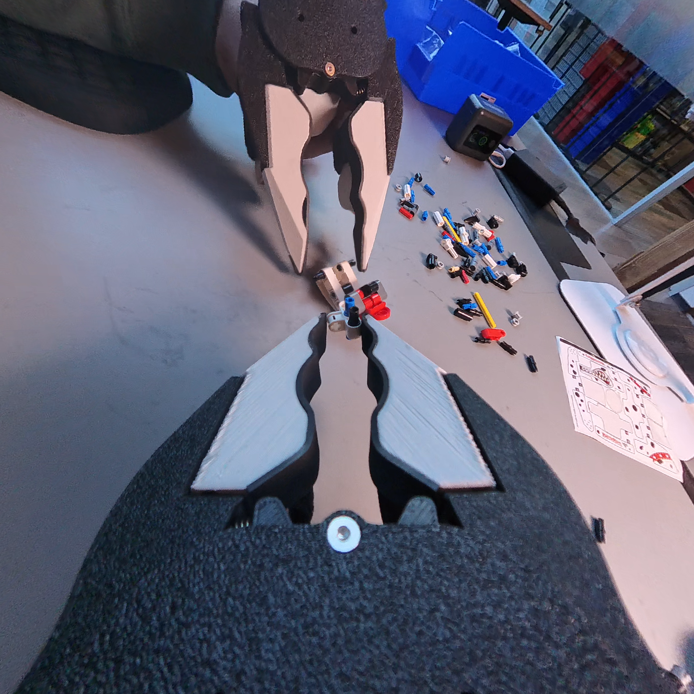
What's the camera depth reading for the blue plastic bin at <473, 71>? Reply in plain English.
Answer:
Roughly 466 millimeters from the viewpoint.
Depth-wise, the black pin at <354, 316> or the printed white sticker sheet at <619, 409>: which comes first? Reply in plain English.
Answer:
Going with the black pin.
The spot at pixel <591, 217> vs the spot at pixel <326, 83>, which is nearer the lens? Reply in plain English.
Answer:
The nearer one is the spot at pixel <326, 83>.
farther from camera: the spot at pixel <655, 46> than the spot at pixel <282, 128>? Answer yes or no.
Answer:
yes
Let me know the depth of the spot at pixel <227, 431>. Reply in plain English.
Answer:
Around 76 millimeters.
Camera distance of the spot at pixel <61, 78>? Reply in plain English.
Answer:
Looks like 190 millimeters.
